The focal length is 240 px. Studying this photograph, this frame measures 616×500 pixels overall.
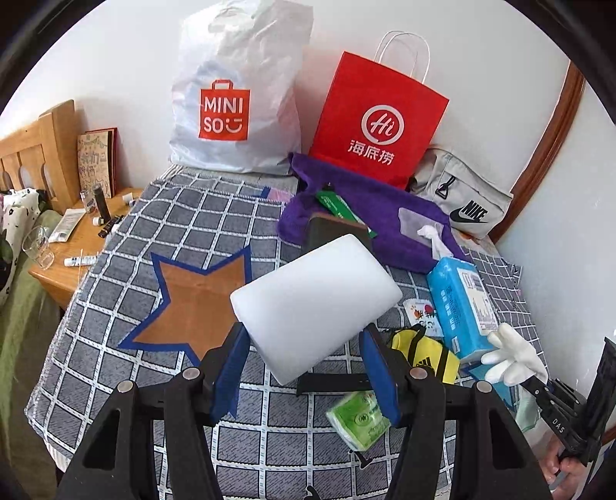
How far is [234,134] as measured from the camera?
321 millimetres

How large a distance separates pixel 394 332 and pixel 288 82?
375 mm

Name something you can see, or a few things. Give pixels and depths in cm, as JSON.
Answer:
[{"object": "white foam block", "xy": [315, 304], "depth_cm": 11.1}]

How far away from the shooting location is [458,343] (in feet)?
0.853

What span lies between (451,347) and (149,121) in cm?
80.5

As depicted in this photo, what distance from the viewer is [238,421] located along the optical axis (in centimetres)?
17.3

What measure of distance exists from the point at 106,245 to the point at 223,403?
0.955 ft

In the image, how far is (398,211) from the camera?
46.3 cm

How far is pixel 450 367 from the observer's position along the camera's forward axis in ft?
0.767

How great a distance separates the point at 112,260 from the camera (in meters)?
0.222

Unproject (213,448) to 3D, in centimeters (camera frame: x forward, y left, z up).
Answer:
(15.0, 7.8, -15.8)

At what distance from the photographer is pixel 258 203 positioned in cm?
36.6

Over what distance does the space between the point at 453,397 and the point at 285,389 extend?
0.172 meters

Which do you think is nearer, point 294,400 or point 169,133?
point 294,400

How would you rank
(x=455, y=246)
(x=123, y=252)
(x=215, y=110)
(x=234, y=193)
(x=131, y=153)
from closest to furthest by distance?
(x=123, y=252)
(x=215, y=110)
(x=234, y=193)
(x=455, y=246)
(x=131, y=153)

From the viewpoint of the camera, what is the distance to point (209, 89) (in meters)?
0.261

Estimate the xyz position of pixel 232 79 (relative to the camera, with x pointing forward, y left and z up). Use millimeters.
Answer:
(248, 103, 269)

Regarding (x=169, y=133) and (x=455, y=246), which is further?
(x=169, y=133)
